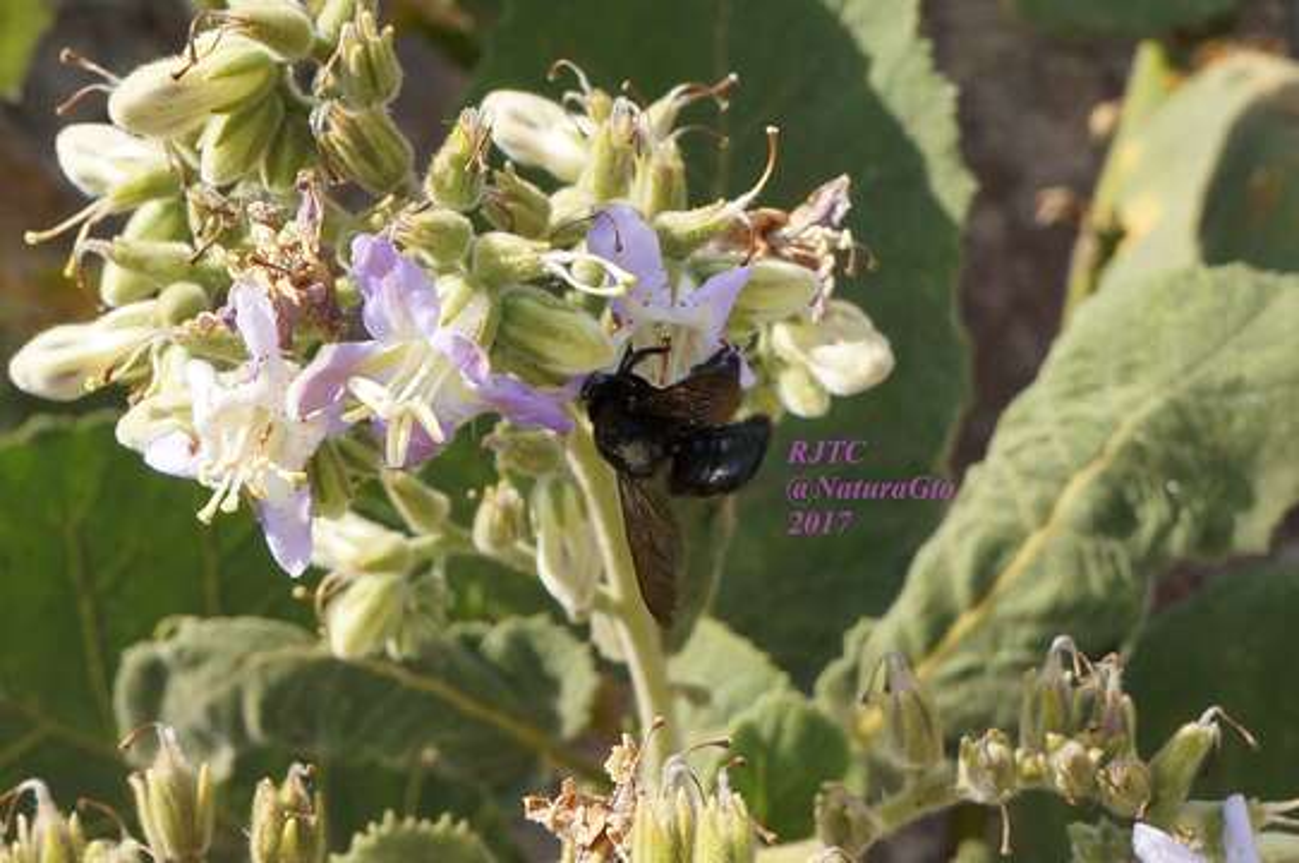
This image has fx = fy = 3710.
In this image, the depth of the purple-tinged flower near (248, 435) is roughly 38.4 centimeters.
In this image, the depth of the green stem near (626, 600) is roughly 43.4 centimeters.
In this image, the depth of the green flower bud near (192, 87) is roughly 38.9 centimeters.
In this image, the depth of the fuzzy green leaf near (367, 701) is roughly 49.2 centimeters.
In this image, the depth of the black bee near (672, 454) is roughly 40.2 centimeters.
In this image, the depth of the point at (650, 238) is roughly 39.1 centimeters.
